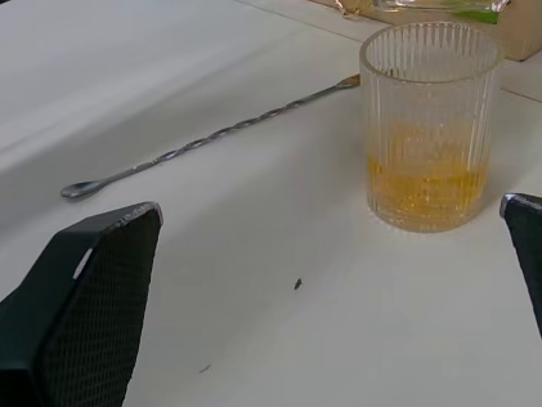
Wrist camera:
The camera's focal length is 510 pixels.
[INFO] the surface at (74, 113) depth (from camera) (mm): 424
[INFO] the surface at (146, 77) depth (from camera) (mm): 456
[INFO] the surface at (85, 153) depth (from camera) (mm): 376
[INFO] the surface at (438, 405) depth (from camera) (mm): 206
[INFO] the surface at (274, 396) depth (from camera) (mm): 219
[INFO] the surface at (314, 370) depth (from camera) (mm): 225
